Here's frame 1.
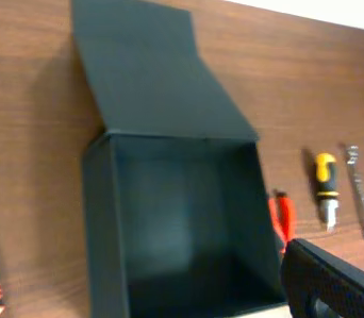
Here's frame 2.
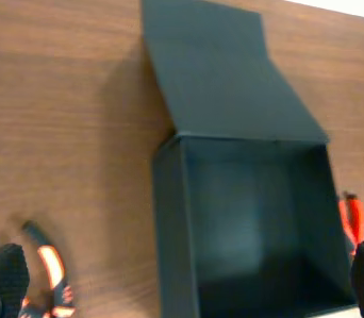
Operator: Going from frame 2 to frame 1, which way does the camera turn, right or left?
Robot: right
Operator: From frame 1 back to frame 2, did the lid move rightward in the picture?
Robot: yes
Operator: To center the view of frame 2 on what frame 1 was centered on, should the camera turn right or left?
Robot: right
